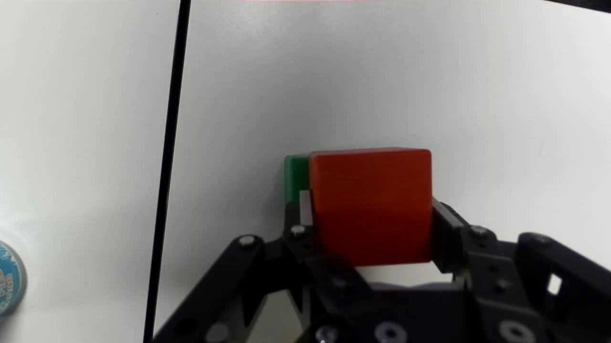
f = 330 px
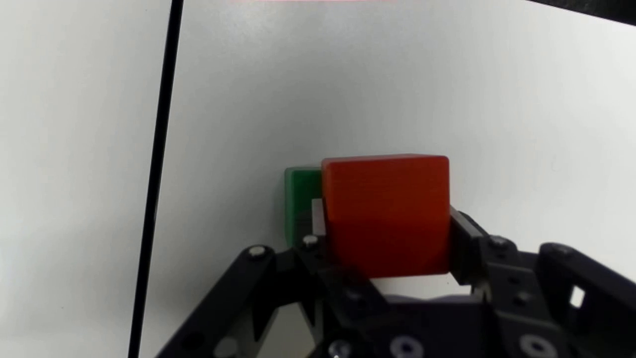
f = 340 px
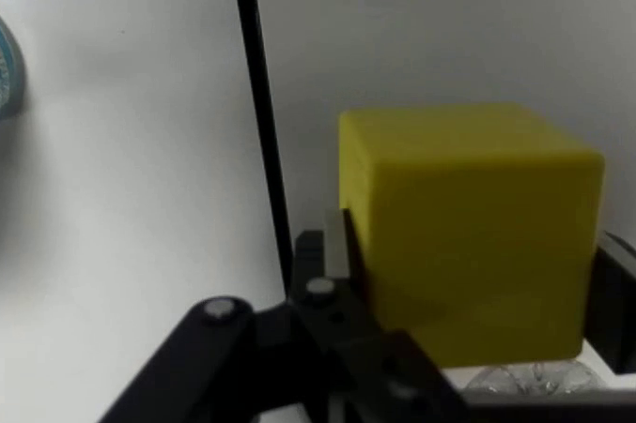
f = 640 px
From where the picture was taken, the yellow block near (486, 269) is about 14 centimetres away.
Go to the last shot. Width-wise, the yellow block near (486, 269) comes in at 5 centimetres.
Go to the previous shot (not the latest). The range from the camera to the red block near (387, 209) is 14 centimetres.
